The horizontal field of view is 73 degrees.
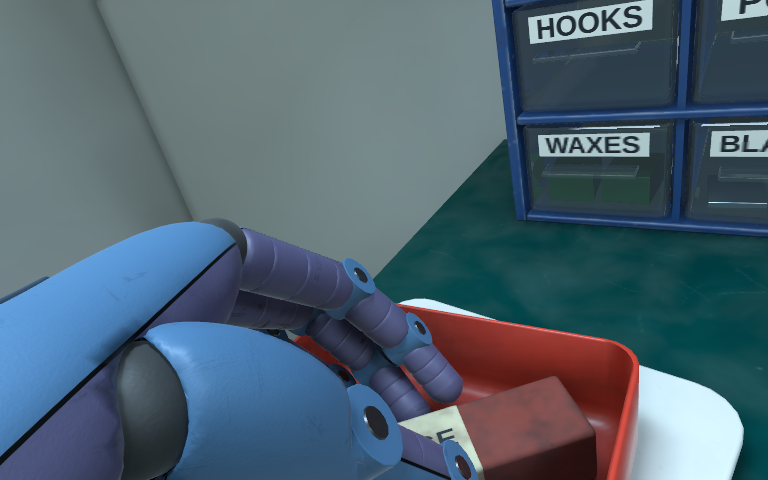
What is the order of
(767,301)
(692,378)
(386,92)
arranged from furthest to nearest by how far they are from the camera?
(386,92) > (767,301) > (692,378)

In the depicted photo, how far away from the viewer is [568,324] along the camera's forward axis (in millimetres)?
275

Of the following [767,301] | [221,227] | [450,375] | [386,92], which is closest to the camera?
[221,227]

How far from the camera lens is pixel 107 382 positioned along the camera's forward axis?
0.07 m

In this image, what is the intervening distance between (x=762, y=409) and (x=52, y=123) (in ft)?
2.92

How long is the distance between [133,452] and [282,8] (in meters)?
0.64

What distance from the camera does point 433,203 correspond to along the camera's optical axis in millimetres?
666

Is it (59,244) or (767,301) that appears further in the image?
(59,244)

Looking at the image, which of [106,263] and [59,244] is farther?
[59,244]

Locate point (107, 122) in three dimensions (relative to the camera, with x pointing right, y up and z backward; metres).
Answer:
(-0.448, 0.190, -0.839)

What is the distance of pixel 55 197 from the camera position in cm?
78.5

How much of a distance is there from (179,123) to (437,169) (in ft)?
1.55

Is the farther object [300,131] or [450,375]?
[300,131]

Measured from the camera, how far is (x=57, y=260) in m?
0.80

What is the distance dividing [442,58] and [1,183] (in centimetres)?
63.3

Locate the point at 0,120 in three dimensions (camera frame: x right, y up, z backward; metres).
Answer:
(-0.532, 0.166, -0.717)

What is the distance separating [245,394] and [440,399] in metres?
0.11

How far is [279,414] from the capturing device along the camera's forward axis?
0.299 feet

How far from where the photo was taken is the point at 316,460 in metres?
0.10

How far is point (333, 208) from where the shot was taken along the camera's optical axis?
76.9cm

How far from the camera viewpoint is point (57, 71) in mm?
771

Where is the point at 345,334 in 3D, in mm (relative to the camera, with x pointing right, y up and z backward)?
(-14, -35, -193)

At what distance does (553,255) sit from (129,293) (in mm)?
288
